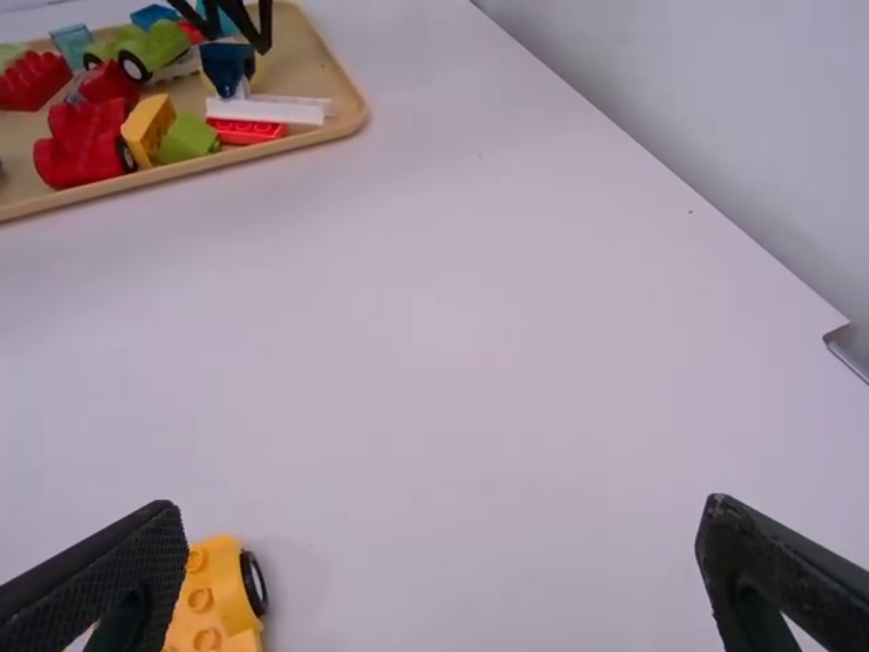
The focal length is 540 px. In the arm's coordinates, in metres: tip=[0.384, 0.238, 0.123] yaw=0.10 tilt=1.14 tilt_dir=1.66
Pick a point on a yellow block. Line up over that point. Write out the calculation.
Yellow block: at (150, 121)
Where the gripper would land: below the picture
Error right in the picture: about -0.213 m
Error up in the picture: about 0.342 m
Picture right, in the arm's axes = (cos(yaw), sin(yaw)) = (cos(0.10), sin(0.10)) = (0.995, 0.100)
Picture up, in the arm's axes = (-sin(yaw), cos(yaw)) = (-0.100, 0.995)
Move = error right * picture right + error up * picture up = -0.213 * (0.995, 0.100) + 0.342 * (-0.100, 0.995) = (-0.246, 0.319) m
Target = tip + move = (0.384, 0.238) + (-0.246, 0.319) = (0.138, 0.557) m
Length of the move = sqrt((-0.246)^2 + 0.319^2) = 0.403 m
Lined up before moving (within 0.02 m)? 0.403 >= 0.02, so no
